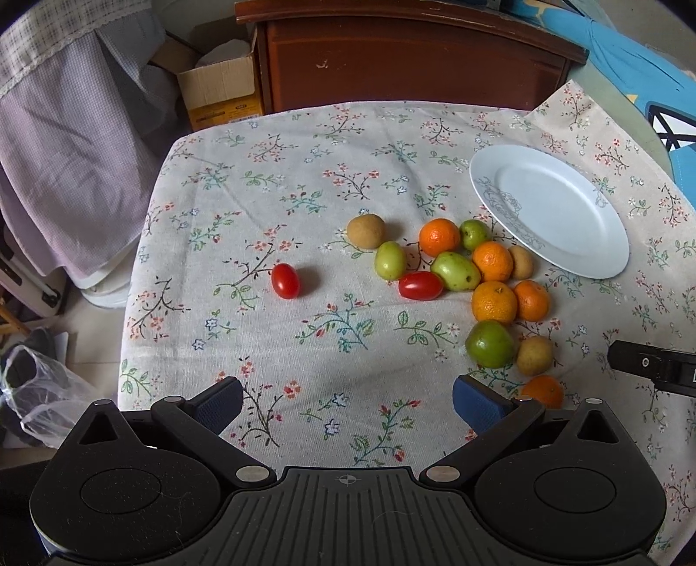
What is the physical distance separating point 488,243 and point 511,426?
178mm

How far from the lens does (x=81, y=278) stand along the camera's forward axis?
463 mm

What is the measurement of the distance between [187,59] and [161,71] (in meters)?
0.154

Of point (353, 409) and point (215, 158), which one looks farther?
point (215, 158)

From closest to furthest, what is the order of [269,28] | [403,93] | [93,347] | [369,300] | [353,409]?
[353,409], [369,300], [269,28], [403,93], [93,347]

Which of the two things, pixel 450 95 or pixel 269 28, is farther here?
pixel 450 95

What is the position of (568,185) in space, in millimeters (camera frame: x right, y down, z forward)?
(268, -141, 311)

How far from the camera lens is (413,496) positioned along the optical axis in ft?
0.176

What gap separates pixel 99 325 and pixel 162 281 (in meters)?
0.517

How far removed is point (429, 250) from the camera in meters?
0.236

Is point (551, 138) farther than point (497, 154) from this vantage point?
Yes

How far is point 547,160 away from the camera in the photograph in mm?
326

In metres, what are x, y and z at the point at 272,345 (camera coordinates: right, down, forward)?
(-0.049, 0.029, 0.204)

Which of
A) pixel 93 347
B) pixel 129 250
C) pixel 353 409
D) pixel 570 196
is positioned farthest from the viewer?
pixel 93 347

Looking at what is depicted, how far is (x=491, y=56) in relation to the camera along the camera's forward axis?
0.315 meters

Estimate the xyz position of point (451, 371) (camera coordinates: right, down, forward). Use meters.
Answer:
(0.067, 0.046, 0.200)

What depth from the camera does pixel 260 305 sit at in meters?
0.222

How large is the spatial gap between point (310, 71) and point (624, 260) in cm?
41.3

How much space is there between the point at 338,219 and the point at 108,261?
461 mm

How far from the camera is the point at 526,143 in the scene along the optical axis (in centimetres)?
36.6

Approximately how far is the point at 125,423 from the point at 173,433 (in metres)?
0.015

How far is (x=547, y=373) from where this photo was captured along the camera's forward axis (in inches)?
7.75

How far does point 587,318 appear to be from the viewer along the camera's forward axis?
0.732ft
